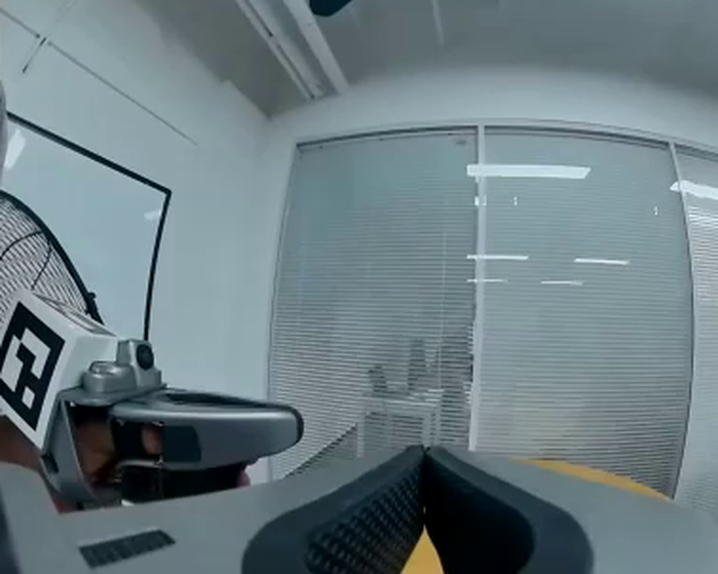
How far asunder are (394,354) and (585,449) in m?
1.087

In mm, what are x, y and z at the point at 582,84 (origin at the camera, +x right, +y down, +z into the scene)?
(1282, -1286, 1205)

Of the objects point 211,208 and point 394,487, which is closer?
point 394,487

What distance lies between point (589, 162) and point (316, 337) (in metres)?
1.798

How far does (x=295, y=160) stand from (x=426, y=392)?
1613mm

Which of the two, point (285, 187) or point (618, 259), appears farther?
point (285, 187)

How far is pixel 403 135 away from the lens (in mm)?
1573

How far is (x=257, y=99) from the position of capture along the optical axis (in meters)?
1.868

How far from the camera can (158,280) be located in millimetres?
1385

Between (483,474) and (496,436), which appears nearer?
(483,474)

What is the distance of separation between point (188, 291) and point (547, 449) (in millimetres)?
2029

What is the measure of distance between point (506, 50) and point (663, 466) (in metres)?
2.656

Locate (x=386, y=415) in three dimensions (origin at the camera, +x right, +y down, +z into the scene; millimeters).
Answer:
(124, 657, 1382)

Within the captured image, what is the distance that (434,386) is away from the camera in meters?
1.320

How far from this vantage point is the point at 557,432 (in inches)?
41.20

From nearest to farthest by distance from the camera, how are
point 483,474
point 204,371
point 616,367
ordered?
point 483,474, point 616,367, point 204,371

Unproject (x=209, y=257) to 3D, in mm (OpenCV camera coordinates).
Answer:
(-873, -174, 1641)

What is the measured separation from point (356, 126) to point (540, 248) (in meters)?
1.305

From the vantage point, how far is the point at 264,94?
1.911 meters

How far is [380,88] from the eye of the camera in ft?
5.476

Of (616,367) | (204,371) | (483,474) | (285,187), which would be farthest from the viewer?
(285,187)

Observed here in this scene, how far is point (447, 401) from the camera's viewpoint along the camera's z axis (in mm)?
1285

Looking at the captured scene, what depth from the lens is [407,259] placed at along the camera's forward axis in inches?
57.44
